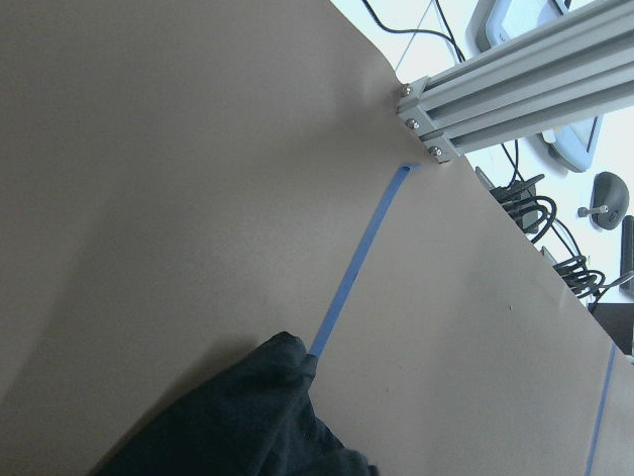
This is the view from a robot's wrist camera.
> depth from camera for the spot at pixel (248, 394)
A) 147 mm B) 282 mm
B)
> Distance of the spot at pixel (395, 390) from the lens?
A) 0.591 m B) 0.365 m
B)
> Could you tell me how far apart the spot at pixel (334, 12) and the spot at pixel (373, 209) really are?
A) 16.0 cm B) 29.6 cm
A)
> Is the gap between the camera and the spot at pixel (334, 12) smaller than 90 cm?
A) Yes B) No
A)
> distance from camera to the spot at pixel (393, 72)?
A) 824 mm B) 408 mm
B)
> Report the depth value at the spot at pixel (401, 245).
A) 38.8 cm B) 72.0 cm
A)
